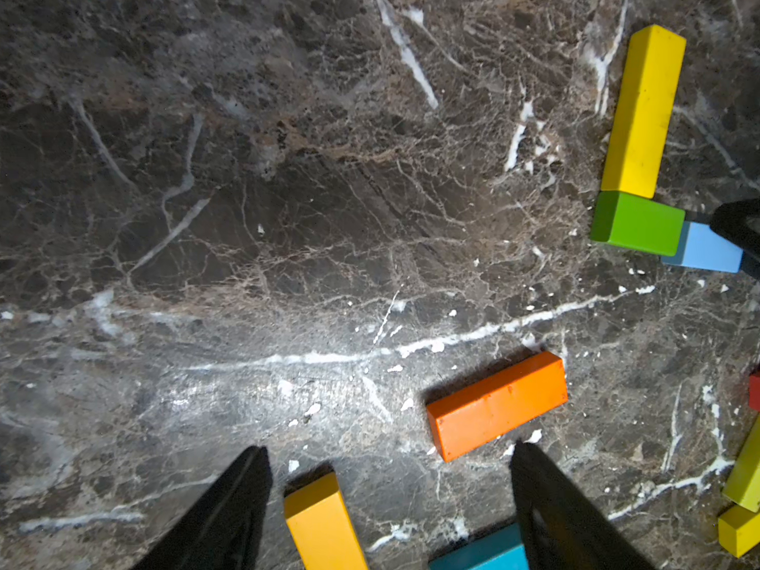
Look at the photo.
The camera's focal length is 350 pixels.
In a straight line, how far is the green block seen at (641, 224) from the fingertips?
212 mm
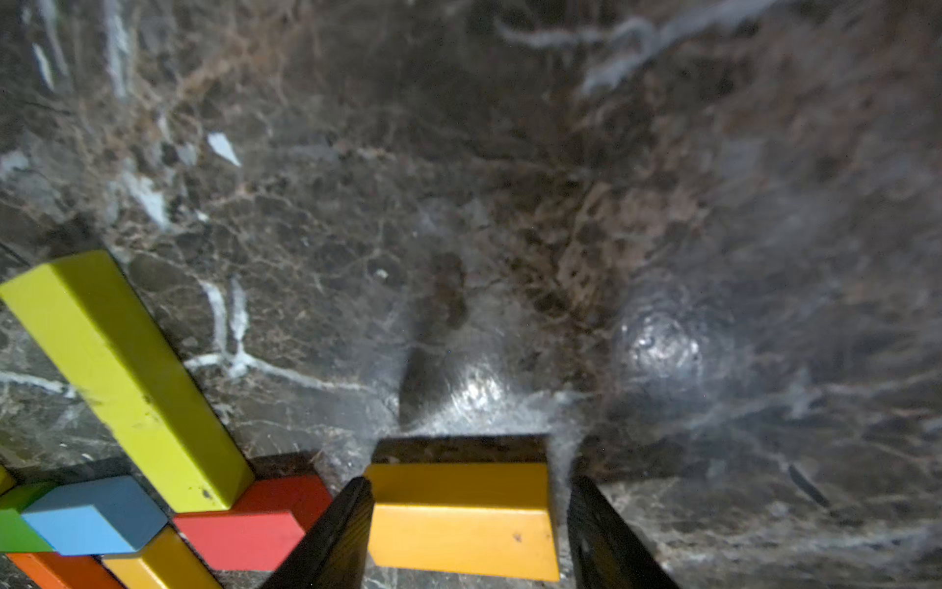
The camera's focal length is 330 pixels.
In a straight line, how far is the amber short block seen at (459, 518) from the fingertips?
7 mm
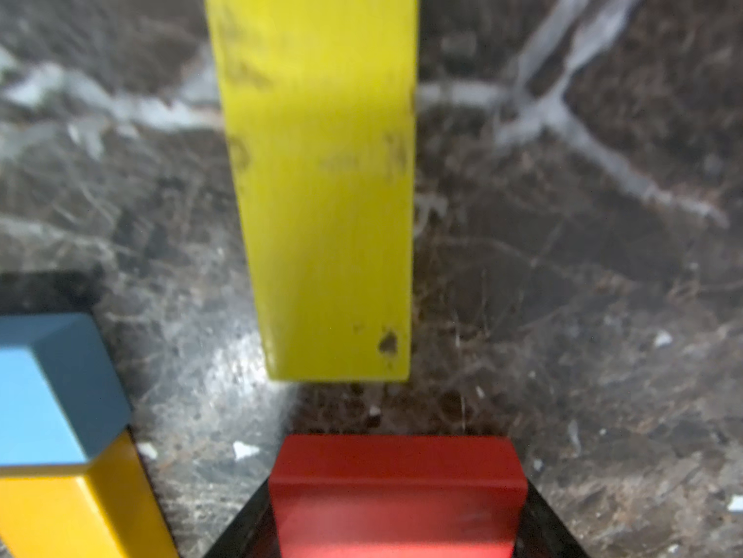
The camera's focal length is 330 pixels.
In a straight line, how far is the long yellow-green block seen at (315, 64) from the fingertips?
96 mm
